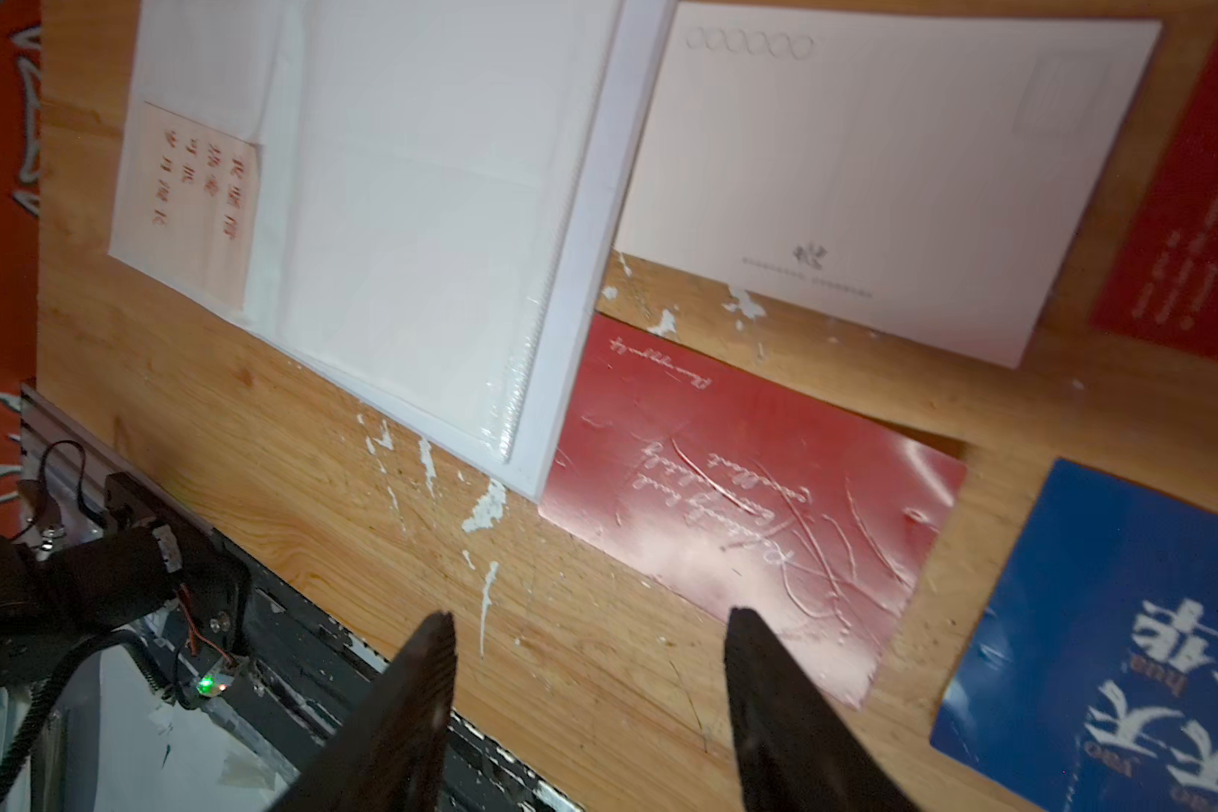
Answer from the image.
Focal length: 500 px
Suppose the picture is mirrored top-to-bottom. Is the blue card at <1146, 638> then to the right or left of the red script card at <751, 498>? Right
Laying a cloth over one half of the frame, left or right, which half leaves the plain white card at <884, 174> uncovered? Left
From the camera's view, the space between the red script card at <751, 498> and the blue card at <1146, 638> lies on which side of the blue card at <1146, 638>, left or right? Left
